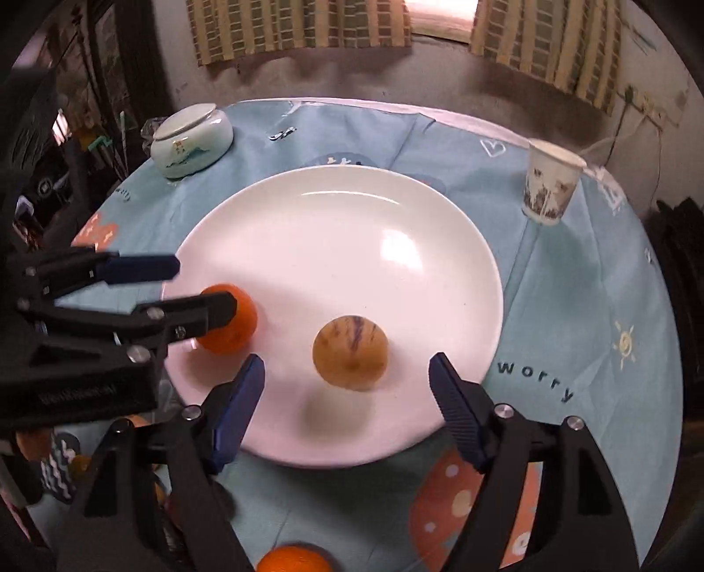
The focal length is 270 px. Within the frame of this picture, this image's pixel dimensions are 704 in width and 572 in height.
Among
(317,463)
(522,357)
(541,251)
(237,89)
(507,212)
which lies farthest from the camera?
(237,89)

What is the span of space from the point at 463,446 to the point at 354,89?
1.053 meters

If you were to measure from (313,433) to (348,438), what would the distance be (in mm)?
22

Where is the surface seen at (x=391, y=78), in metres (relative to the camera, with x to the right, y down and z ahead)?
(0.147, -0.712, 0.710)

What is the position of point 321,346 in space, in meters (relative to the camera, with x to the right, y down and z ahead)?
(-0.015, 0.033, 0.148)

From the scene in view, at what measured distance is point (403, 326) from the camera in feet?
0.605

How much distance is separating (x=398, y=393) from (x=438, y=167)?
26.2cm

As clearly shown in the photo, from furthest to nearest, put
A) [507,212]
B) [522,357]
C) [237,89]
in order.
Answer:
[237,89], [507,212], [522,357]

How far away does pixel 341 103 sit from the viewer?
42.4 centimetres

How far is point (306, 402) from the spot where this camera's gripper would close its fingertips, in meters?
0.052

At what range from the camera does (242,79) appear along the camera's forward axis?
849 mm

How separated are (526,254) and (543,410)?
0.468ft

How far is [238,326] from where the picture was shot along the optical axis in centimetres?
15.3

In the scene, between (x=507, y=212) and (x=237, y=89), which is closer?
(x=507, y=212)

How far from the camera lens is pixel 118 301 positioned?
21.1 centimetres

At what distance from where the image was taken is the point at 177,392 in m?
0.132

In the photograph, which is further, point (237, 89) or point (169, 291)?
point (237, 89)

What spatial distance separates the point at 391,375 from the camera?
0.538ft

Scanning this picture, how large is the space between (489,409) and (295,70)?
114.7 cm

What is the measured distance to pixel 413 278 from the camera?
206 millimetres

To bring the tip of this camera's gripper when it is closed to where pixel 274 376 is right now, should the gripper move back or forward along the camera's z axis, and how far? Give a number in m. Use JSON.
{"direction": "forward", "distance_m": 0.038}

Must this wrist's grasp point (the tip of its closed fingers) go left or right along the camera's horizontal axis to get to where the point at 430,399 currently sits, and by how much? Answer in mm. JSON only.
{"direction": "right", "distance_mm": 46}

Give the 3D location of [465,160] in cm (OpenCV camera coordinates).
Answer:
(15.2, -16.4, 30.0)

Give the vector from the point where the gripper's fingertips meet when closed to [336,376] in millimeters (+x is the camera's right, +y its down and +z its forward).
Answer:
(-8, 13, 16)

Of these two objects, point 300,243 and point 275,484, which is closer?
point 275,484

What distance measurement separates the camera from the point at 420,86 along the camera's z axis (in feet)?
2.300

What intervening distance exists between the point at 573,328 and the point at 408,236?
17.1 cm
